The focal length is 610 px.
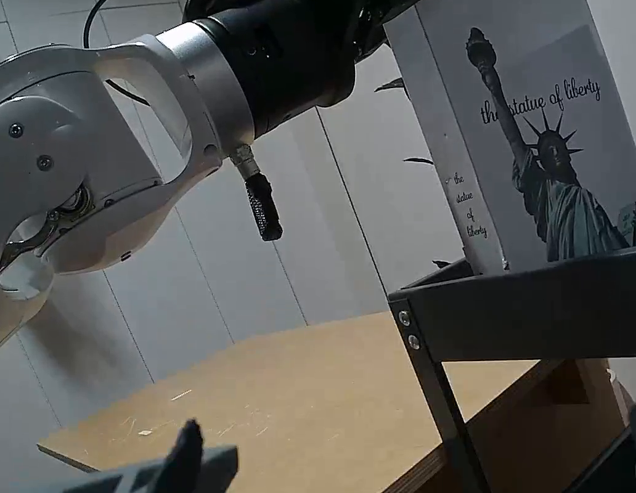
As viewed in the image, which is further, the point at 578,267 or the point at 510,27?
the point at 510,27

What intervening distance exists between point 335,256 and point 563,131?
232.1cm

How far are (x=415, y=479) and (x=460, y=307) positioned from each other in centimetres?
15.8

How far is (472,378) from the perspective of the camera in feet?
1.974

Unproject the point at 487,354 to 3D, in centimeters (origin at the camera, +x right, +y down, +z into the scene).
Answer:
(11.3, 7.4, 39.6)

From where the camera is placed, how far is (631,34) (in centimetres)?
164.6

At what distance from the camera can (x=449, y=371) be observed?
2.149ft

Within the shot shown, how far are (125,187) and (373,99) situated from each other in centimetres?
231.4

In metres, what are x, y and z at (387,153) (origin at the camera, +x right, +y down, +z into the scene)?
(0.278, -0.399, 2.555)

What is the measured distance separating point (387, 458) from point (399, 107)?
6.813 ft

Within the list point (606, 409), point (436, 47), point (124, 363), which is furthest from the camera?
point (124, 363)

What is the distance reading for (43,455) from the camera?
7.513 ft

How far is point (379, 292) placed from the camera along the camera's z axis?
2827 mm

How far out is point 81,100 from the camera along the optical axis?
306 mm

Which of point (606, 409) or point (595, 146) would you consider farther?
point (606, 409)

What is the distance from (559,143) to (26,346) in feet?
7.747

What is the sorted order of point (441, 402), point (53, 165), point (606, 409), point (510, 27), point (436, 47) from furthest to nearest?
point (606, 409) → point (441, 402) → point (510, 27) → point (436, 47) → point (53, 165)

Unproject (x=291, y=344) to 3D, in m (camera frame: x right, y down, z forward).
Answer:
(-0.063, 0.205, 1.271)

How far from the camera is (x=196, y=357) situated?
2701 mm

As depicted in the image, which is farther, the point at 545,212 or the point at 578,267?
the point at 545,212

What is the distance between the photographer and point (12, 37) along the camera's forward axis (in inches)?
100.31

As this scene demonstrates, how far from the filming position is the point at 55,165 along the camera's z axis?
295mm

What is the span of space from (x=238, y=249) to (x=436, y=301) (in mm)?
2549
